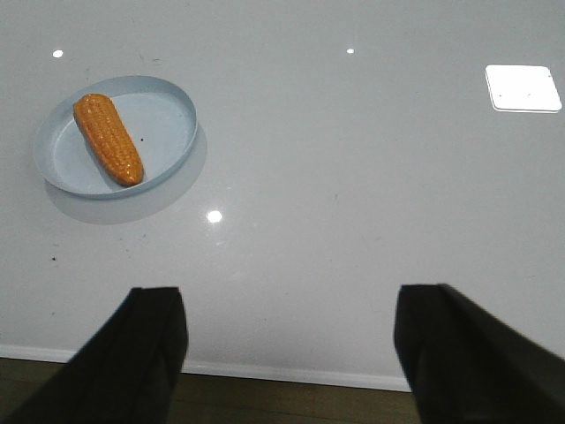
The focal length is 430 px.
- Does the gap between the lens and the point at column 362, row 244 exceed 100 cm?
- No.
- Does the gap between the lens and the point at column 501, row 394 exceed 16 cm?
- No.
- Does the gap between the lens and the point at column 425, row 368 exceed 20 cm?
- No.
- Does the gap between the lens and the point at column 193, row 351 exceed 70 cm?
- No.
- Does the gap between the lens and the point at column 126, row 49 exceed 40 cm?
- Yes.
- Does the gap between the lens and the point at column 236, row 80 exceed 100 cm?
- No.
